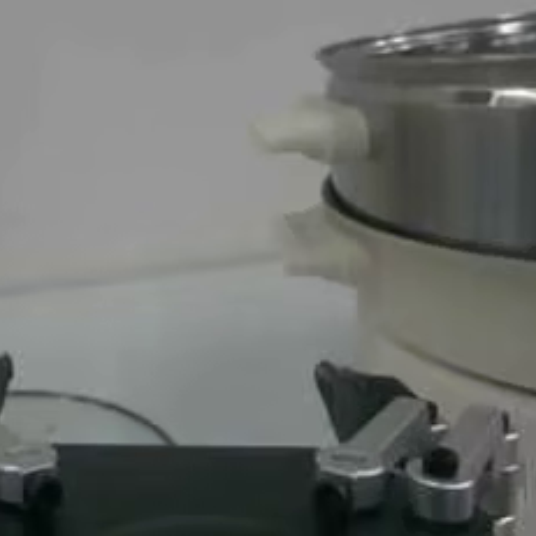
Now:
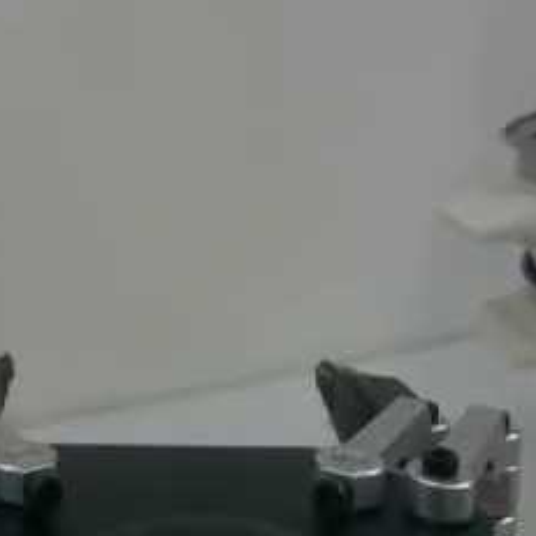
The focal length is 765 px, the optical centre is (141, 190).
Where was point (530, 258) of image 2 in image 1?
[330, 179]
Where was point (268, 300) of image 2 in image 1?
[117, 206]
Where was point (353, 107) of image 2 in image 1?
[220, 22]
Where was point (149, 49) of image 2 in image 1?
out of view
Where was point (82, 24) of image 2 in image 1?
out of view
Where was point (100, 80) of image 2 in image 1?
out of view
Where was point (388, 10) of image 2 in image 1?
out of view
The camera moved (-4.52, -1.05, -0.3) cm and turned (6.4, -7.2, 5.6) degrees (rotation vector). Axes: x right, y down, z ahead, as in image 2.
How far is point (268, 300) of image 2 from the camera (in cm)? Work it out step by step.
Same point in image 1: (117, 206)
Lens distortion: small
Without the rotation = (117, 206) rotated by (-6.4, 7.2, -5.6) degrees = (219, 290)
Parallax in x = 219 − 268 = -49 px
Pixels from centre = 219 − 141 = 78 px
Depth = (focal length × move right − pixels from centre × move ahead) ÷ parallax = (765 × (-4.52) − 78 × (-0.3)) ÷ (-49) = (-3457.8 − (-23.4)) ÷ (-49) = -3434.4 ÷ (-49) = 70.1 cm
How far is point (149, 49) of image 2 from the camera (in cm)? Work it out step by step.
Same point in image 1: out of view, so can't triangulate
Estimated depth ≈ 68.6 cm
